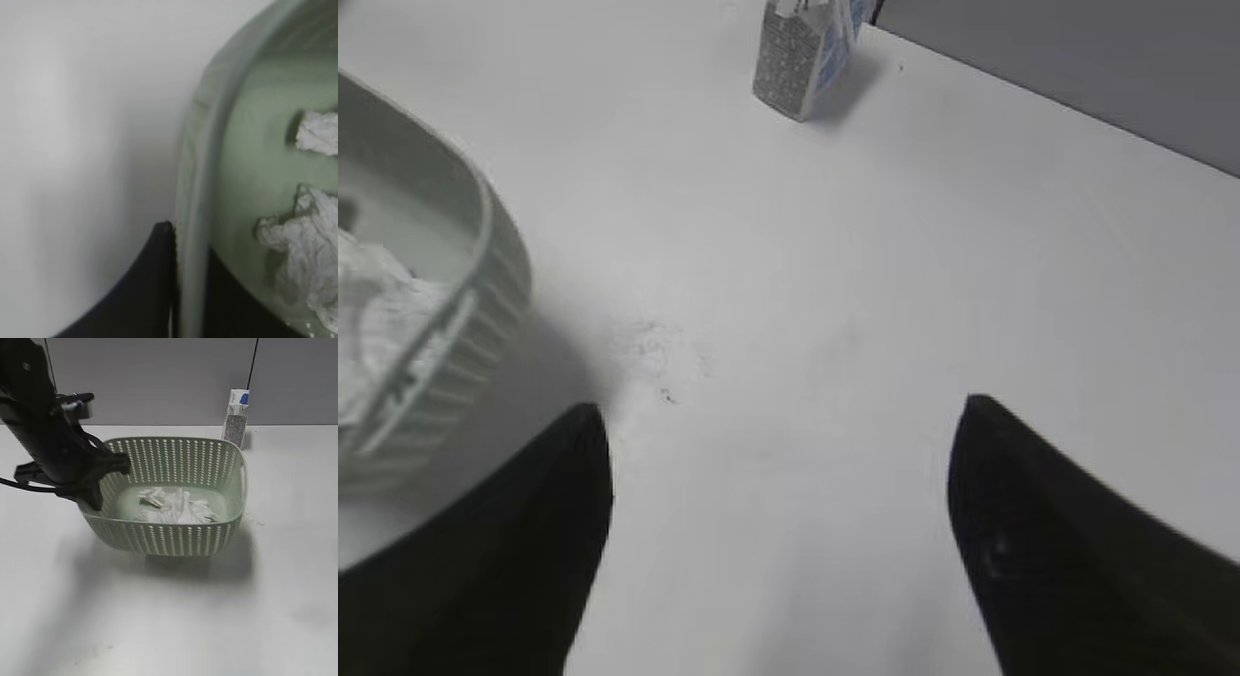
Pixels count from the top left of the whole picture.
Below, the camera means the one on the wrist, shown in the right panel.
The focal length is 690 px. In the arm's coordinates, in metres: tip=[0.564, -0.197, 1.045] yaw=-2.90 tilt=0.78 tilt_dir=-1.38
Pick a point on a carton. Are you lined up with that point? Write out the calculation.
Carton: at (804, 58)
Spot straight below the gripper: (752, 528)
Error right in the picture ≈ 0.026 m
Error up in the picture ≈ 0.252 m
Picture right, in the arm's axes = (cos(yaw), sin(yaw)) = (cos(-2.90), sin(-2.90)) = (-0.971, -0.239)
Picture up, in the arm's axes = (-sin(yaw), cos(yaw)) = (0.239, -0.971)
Move = error right · picture right + error up · picture up = 0.026 · (-0.971, -0.239) + 0.252 · (0.239, -0.971) = (0.035, -0.251) m
Goal = tip + move = (0.564, -0.197) + (0.035, -0.251) = (0.599, -0.448) m
Distance to move = √(0.035² + (-0.251)²) = 0.253 m
Lined up (within 0.02 m)? 0.253 ≥ 0.02, so no
